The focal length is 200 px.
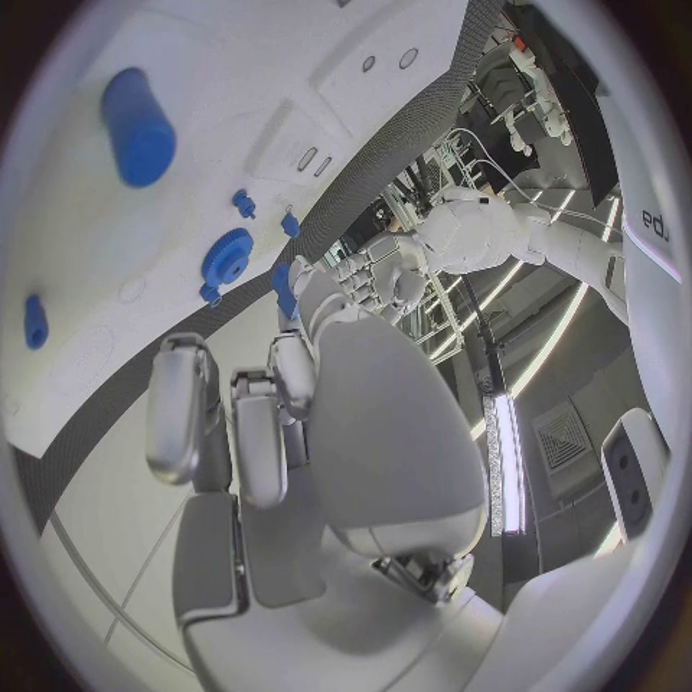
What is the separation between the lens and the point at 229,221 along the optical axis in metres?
0.147

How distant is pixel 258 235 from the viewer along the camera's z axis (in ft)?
0.704

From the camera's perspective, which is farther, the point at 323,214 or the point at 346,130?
the point at 323,214

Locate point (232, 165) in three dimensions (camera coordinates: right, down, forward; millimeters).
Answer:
(-73, -100, 100)

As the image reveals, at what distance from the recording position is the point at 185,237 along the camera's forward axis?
11.1 cm

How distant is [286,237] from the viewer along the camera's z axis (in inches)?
11.46

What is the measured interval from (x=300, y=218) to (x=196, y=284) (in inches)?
6.79

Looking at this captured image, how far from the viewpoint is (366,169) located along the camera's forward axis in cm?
30.3

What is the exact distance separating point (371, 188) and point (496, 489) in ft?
2.524

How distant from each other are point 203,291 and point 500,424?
776 millimetres

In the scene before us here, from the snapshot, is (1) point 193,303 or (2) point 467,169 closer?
(1) point 193,303

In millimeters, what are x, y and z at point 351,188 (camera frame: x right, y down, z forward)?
(24, -248, 332)

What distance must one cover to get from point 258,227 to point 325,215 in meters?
0.202

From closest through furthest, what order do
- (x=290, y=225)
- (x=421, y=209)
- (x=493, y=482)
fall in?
(x=290, y=225) → (x=493, y=482) → (x=421, y=209)

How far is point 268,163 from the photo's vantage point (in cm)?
12.1

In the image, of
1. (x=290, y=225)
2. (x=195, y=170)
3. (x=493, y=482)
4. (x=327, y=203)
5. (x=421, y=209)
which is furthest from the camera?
(x=421, y=209)

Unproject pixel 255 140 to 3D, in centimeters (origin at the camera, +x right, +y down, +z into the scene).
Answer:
(-5.6, -11.2, 9.6)

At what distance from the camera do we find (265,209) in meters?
0.182

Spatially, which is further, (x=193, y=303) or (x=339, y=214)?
(x=339, y=214)

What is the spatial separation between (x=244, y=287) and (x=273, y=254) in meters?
0.071

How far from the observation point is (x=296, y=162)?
142 mm

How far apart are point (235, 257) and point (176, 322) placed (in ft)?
0.340

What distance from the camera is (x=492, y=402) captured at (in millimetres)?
528
